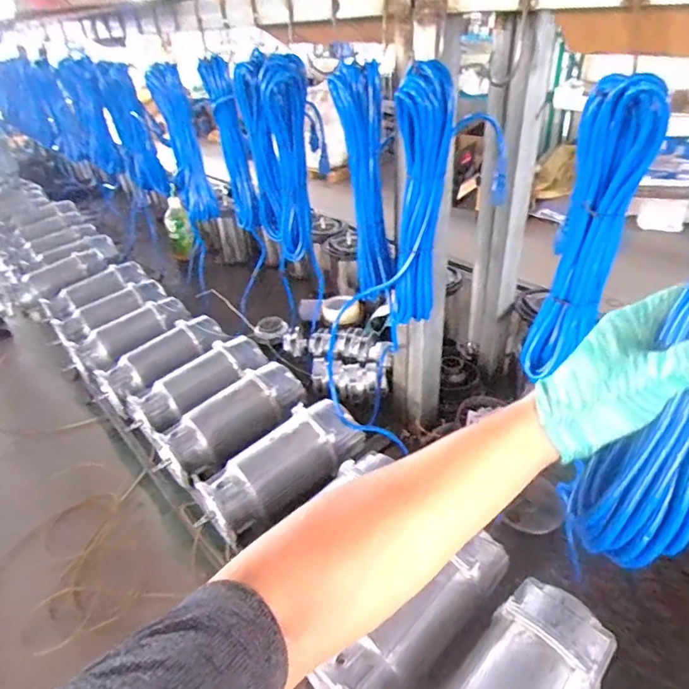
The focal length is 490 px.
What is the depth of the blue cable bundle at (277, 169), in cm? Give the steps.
Endpoints: (279, 53), (286, 261)
Physical size ≈ 40.9 cm
Apparent size = √((286 − 279)² + (261 − 53)²) = 208 px
Distance from the camera = focal length × physical size ÷ apparent size = 490 × 40.9 ÷ 208 = 96.4 cm
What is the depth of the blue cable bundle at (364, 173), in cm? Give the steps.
Endpoints: (351, 63), (384, 283)
Physical size ≈ 34.8 cm
Apparent size = √((384 − 351)² + (283 − 63)²) = 222 px
Distance from the camera = focal length × physical size ÷ apparent size = 490 × 34.8 ÷ 222 = 76.8 cm
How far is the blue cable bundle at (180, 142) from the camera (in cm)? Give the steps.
Endpoints: (158, 62), (205, 220)
Physical size ≈ 40.8 cm
Apparent size = √((205 − 158)² + (220 − 62)²) = 165 px
Distance from the camera = focal length × physical size ÷ apparent size = 490 × 40.8 ÷ 165 = 121.2 cm
